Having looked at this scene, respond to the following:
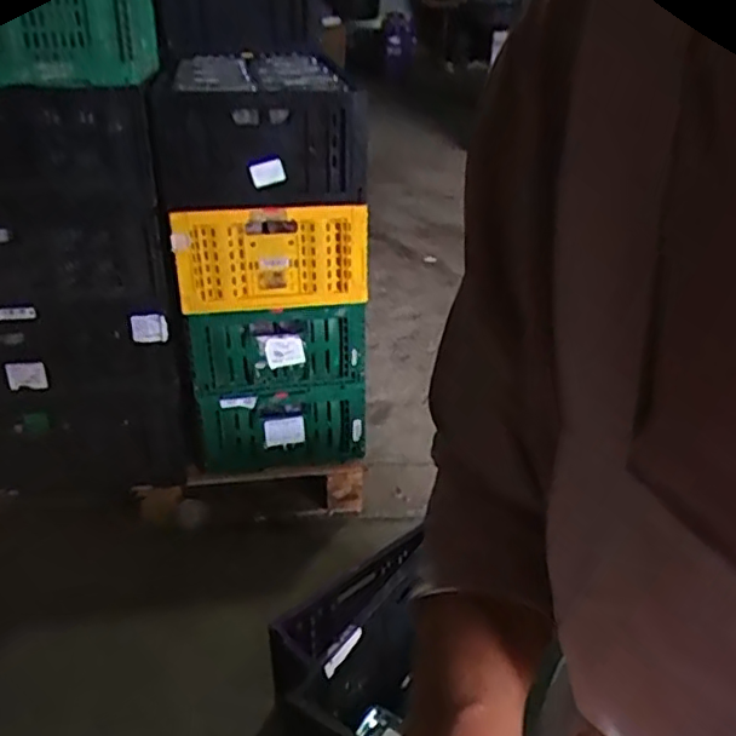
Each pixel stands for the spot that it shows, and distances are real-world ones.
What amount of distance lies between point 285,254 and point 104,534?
2.250 feet

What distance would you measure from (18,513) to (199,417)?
399 millimetres

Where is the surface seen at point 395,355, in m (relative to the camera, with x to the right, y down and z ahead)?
(0.083, -0.039, 2.185)

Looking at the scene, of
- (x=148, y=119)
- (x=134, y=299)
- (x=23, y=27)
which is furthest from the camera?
(x=134, y=299)

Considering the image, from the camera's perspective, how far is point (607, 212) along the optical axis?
23.4cm

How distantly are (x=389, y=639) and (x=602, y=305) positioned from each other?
849 millimetres

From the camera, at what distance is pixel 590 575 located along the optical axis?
273mm

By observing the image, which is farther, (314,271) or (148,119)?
(314,271)

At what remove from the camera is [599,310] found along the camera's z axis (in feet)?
0.797

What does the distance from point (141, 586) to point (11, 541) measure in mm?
268

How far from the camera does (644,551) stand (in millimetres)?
237

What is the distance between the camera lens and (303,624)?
1207mm

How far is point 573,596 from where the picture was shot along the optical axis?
0.288m

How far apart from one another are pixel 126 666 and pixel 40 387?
0.568 metres

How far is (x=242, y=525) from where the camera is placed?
1.562 meters

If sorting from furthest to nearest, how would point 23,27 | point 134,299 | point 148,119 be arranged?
1. point 134,299
2. point 148,119
3. point 23,27

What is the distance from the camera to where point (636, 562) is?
242 mm

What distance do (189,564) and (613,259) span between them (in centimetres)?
143.9

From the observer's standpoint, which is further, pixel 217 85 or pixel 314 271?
pixel 314 271

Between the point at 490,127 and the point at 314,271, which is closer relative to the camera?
the point at 490,127

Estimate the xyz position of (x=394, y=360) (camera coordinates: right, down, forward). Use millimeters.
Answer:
(79, -24, 2183)

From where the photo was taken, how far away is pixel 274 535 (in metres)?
1.569

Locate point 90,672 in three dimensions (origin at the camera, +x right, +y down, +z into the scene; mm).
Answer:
(-527, 577, 1364)
